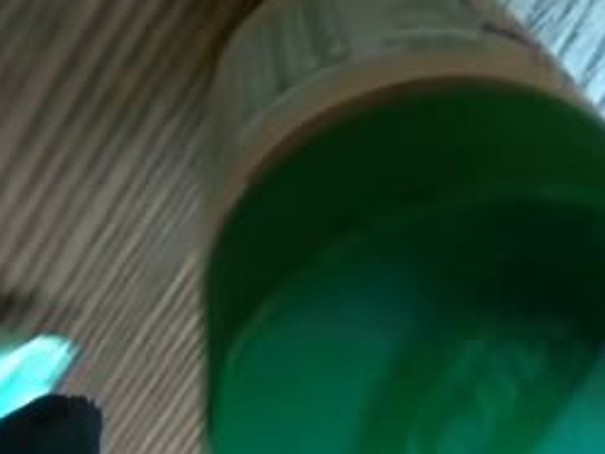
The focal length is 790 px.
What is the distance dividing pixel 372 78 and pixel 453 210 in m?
0.027

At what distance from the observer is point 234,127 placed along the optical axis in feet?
0.388

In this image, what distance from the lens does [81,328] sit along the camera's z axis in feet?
0.625

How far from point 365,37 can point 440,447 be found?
5.6 cm

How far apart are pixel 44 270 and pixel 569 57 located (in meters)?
0.121

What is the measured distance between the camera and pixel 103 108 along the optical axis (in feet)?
0.527

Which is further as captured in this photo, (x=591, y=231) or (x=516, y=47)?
(x=516, y=47)

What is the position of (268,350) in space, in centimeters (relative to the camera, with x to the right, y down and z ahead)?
(-0.3, 1.3, 8.7)

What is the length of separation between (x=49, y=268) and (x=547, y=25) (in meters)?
0.117

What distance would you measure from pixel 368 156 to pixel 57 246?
0.107 meters

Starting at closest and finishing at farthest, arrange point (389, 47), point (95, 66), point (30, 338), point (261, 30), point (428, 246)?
1. point (428, 246)
2. point (389, 47)
3. point (261, 30)
4. point (95, 66)
5. point (30, 338)

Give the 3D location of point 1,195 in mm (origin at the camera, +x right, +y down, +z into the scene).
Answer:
(-58, -7, 170)

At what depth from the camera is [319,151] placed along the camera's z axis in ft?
0.305

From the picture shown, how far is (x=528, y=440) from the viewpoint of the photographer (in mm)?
98

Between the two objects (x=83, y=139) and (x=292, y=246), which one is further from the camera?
(x=83, y=139)

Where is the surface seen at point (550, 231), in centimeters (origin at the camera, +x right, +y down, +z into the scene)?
(2.6, 0.1, 8.1)

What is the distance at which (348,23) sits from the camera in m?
0.117

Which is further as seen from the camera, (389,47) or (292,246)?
(389,47)

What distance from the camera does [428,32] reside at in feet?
0.358

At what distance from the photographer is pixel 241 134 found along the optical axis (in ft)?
0.370

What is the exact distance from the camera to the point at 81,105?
0.524 feet

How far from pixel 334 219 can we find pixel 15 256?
0.370ft

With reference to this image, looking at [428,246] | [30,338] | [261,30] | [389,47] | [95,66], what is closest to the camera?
[428,246]
